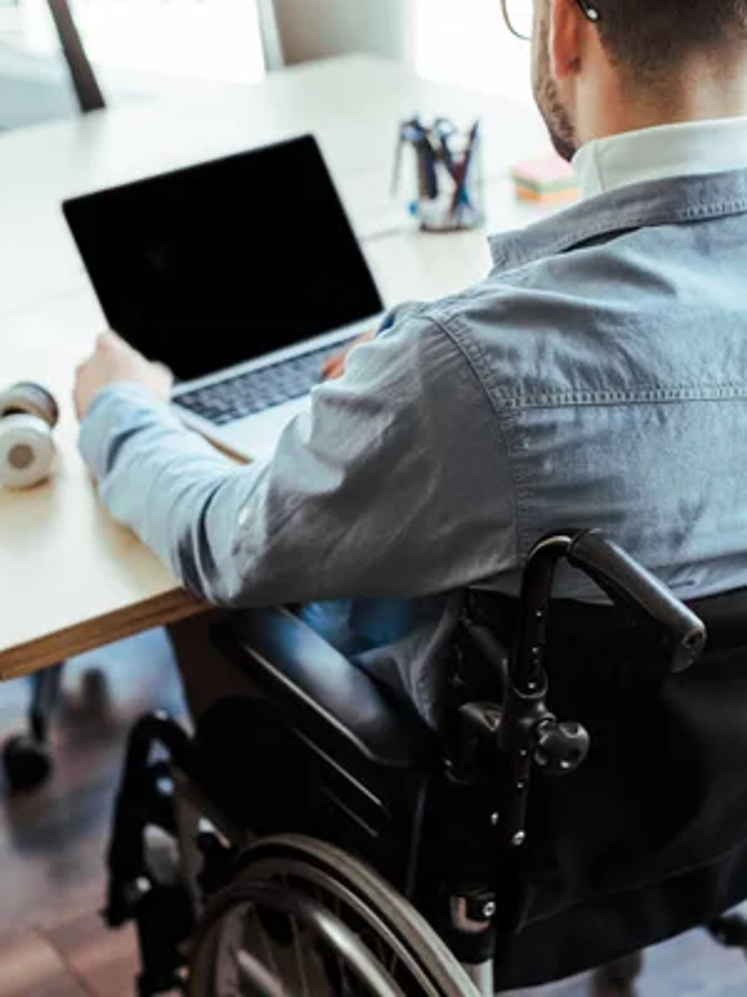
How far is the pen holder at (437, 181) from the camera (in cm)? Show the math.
Edge pixels: (437, 117), (437, 233)
True size parallel to the image plane ≈ 14.1 cm
Apparent size = 233 - 117 = 116 px
Focal length ≈ 1960 px
Depth = focal length × true size / apparent size = 1960 × 14.1 / 116 = 238.2 cm
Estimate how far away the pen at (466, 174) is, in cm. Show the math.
Edge pixels: (473, 122), (470, 228)
True size parallel to the image plane ≈ 12.9 cm
Apparent size = √((473 - 470)² + (228 - 122)²) = 106 px
Depth = focal length × true size / apparent size = 1960 × 12.9 / 106 = 238.5 cm
